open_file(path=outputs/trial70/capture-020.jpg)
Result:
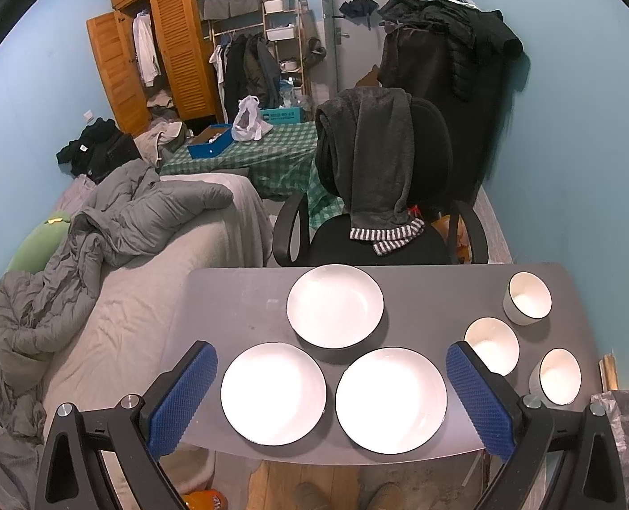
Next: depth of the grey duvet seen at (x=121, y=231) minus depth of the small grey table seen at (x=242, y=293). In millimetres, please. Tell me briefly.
By about 410 millimeters.
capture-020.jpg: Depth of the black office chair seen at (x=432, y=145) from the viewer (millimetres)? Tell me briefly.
The camera is 757 millimeters from the black office chair seen at (x=432, y=145).
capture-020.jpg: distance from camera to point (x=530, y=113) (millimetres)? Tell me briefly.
Roughly 605 millimeters.
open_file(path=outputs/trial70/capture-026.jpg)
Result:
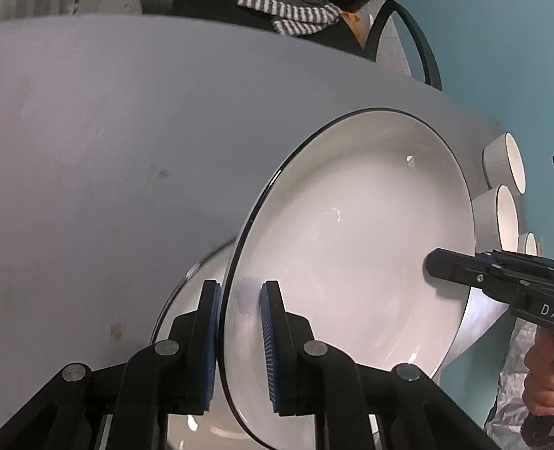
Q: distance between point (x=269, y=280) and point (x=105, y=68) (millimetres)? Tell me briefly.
Around 186 millimeters.
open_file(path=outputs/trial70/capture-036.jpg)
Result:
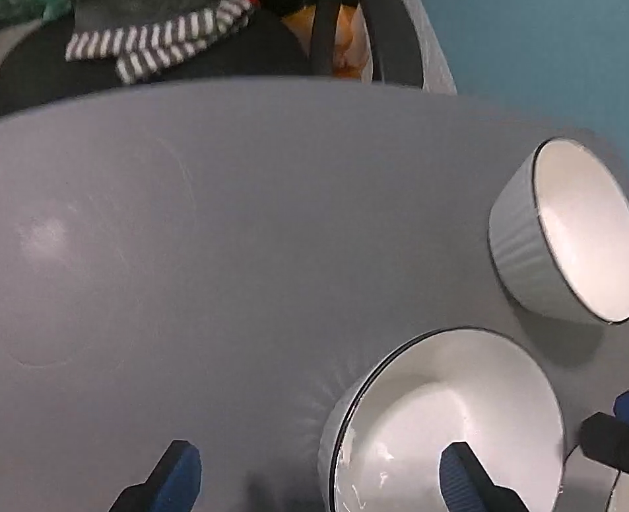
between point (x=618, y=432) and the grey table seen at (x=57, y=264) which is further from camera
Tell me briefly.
The grey table seen at (x=57, y=264).
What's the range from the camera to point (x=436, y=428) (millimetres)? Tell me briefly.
Maybe 178 millimeters.
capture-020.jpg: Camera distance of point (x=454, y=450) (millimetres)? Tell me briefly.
Roughly 316 millimeters.
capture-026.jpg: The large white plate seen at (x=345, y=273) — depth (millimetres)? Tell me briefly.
It's roughly 159 millimeters from the lens.
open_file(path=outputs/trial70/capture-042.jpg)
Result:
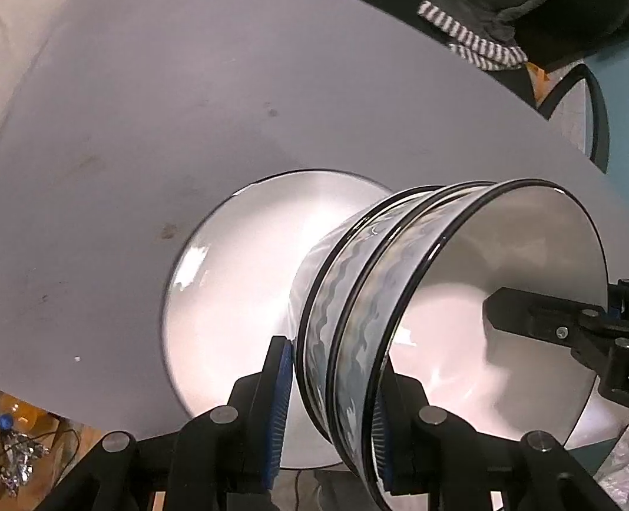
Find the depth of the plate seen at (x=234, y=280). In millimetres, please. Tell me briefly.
Looks like 199 millimeters.
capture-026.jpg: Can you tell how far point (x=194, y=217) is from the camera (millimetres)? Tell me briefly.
Its depth is about 199 millimeters.
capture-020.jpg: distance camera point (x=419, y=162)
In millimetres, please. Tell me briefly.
It's about 817 millimeters away.
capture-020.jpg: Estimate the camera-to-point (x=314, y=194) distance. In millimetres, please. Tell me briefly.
Close to 1636 millimeters.
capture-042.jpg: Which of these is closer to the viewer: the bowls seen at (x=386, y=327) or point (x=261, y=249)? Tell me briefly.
It's the bowls seen at (x=386, y=327).
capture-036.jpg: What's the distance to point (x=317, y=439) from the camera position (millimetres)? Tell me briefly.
Looks like 172 millimeters.
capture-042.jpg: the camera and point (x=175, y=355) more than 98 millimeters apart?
yes
